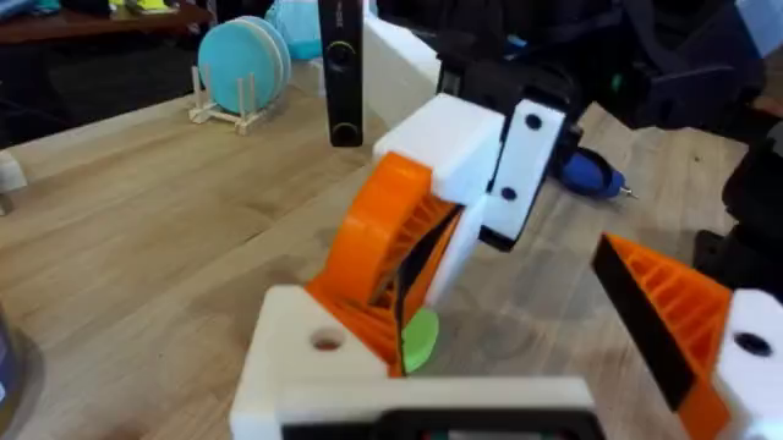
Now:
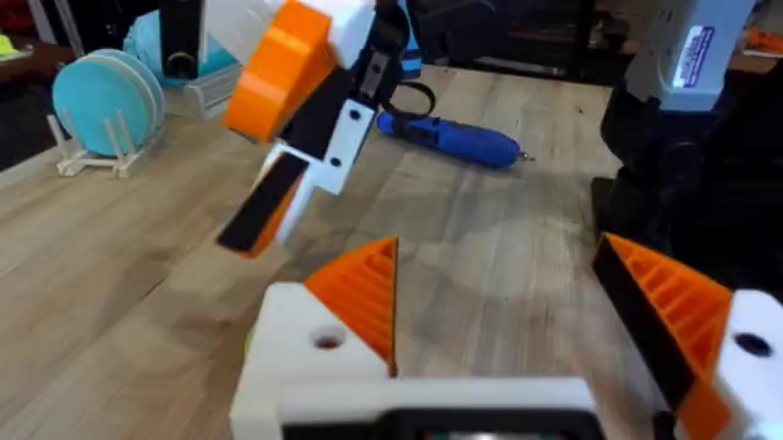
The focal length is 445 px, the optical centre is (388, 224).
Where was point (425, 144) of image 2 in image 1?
hidden
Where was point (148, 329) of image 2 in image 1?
[243, 271]
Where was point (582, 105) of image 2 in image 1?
[700, 154]
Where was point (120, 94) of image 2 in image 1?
[255, 58]
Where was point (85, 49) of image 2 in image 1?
[217, 14]
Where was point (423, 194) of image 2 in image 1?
hidden
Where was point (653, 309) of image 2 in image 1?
on the gripper
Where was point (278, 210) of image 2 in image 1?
hidden
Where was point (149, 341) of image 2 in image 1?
[243, 282]
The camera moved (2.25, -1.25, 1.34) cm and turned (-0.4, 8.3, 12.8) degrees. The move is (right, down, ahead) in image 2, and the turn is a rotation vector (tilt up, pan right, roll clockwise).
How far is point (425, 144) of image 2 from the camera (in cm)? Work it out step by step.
Same point in image 1: hidden, so can't triangulate
Depth ≈ 61.9 cm
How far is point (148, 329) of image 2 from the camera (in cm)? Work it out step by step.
Same point in image 1: (243, 271)
Lens distortion: small
With the camera's turn undone = (243, 271) rotated by (0.4, -8.3, -12.8) degrees = (183, 311)
Disparity in x = 183 − 148 = 35 px
Pixels from centre = 183 − 388 = -205 px
Depth = (focal length × move right − pixels from centre × move ahead) ÷ disparity = (445 × 2.25 − (-205) × 1.34) ÷ 35 = (1001.25 − (-274.7)) ÷ 35 = 1275.95 ÷ 35 = 36.5 cm
